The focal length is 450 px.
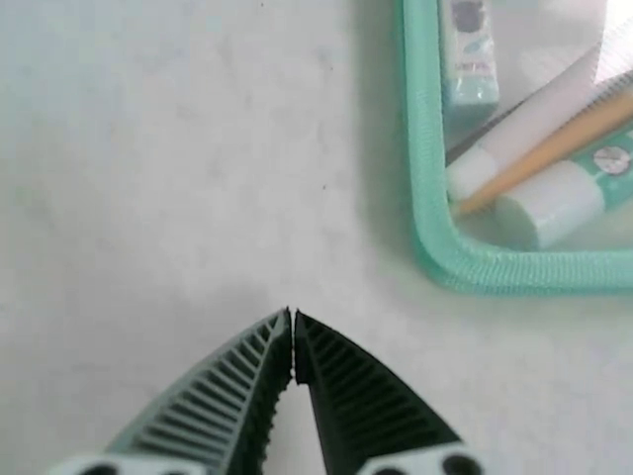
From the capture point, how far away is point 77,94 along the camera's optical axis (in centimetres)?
19.1

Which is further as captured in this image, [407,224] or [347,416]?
[407,224]

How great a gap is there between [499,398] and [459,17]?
0.488 feet

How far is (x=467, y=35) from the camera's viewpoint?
0.18m

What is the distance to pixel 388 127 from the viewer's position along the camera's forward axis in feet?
0.61

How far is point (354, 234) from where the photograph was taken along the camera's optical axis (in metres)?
0.18

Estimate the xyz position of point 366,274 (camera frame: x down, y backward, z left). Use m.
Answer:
(0.014, -0.175, -0.019)

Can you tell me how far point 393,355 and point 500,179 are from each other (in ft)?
0.26

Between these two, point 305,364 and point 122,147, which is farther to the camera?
point 122,147

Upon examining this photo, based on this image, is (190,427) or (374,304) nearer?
(190,427)

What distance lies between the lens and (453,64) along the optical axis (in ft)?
0.58

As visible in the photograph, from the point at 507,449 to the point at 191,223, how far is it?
0.481ft

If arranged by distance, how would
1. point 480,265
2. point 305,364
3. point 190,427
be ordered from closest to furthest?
1. point 190,427
2. point 305,364
3. point 480,265

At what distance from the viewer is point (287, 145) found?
0.606 feet

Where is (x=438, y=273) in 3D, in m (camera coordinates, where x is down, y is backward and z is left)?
(0.013, -0.171, -0.047)

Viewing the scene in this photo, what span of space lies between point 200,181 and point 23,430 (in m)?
0.11

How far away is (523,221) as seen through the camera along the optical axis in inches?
6.51

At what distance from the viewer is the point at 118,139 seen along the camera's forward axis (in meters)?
0.19

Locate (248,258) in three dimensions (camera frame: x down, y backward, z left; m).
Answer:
(0.008, -0.177, 0.027)

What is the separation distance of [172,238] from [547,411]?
6.16 inches

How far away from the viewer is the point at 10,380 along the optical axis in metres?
0.17

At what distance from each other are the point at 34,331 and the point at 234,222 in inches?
3.43

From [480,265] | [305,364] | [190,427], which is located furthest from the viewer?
[480,265]
